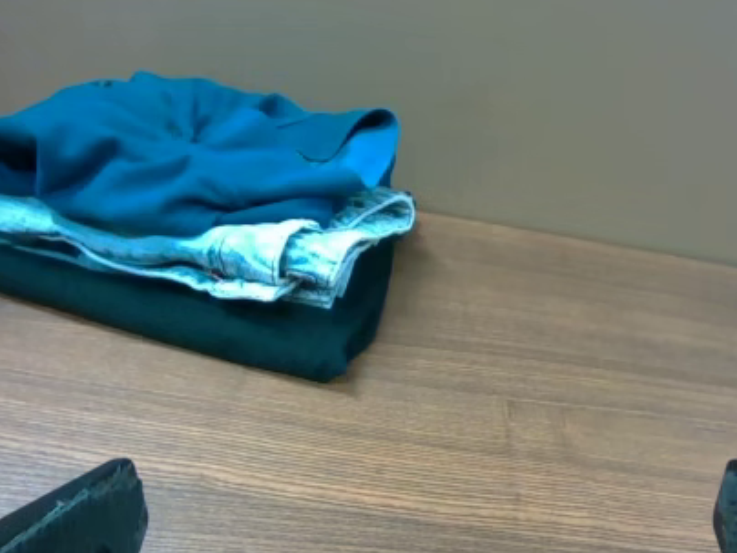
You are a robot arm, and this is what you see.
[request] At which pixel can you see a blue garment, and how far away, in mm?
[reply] (161, 152), 410mm
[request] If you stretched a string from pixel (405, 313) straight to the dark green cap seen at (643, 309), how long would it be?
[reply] The camera can't see the dark green cap from here.
